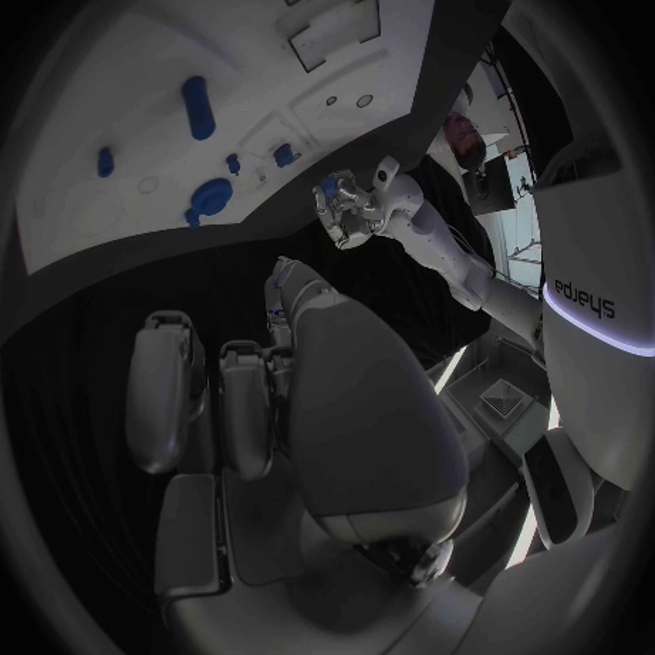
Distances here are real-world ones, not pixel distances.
Operator: Tell me the distance between the spot at 309,172 and the spot at 260,144. No need to be exact.
Robot: About 18 cm
Operator: I'd like to know which is nearer the camera: the spot at 468,178 or the spot at 309,172.
Robot: The spot at 309,172
Operator: In this picture, how far from the camera is the spot at 472,378? No need to be exact.
Robot: About 278 cm
Operator: Which object, the spot at 260,144 or the spot at 465,397, has more distance to the camera?
Robot: The spot at 465,397
